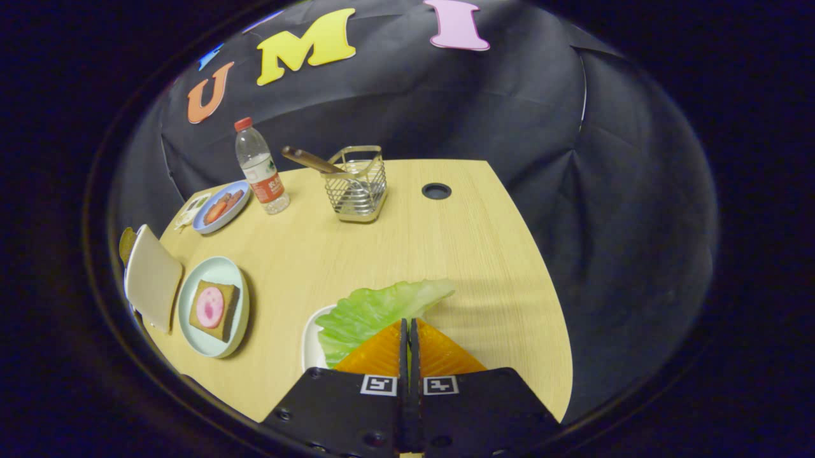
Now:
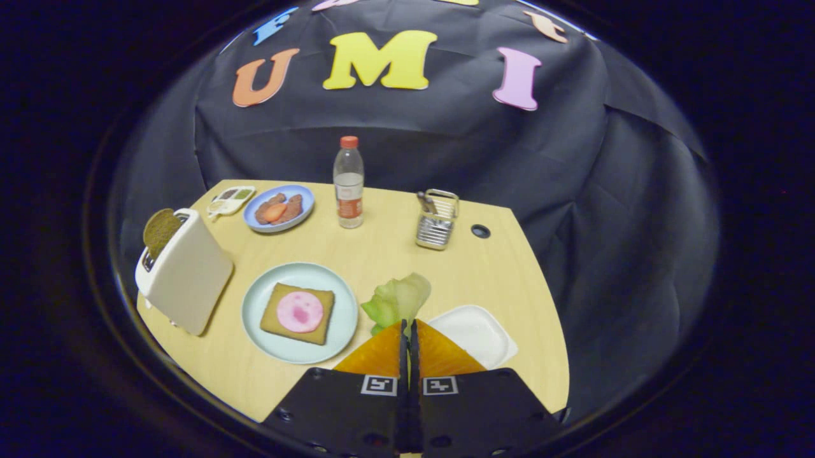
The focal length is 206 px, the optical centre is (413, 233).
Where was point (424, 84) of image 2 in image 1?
[351, 51]
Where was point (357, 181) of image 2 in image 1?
[260, 160]
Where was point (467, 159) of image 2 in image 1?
[422, 115]
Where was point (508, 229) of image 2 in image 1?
[479, 185]
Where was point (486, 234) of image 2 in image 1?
[445, 194]
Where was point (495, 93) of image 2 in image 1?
[433, 39]
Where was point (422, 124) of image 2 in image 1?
[359, 89]
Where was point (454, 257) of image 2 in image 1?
[391, 229]
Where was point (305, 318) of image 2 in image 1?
[211, 313]
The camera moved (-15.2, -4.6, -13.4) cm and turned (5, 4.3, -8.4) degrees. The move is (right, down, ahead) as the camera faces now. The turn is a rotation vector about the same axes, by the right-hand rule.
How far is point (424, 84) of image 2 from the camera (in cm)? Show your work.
Match in image 1: (351, 51)
Lens distortion: too large to triangulate
Depth by eye ≈ 48.4 cm
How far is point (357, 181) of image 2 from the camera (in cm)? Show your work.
Match in image 1: (260, 160)
Lens distortion: too large to triangulate
Depth by eye ≈ 39.1 cm
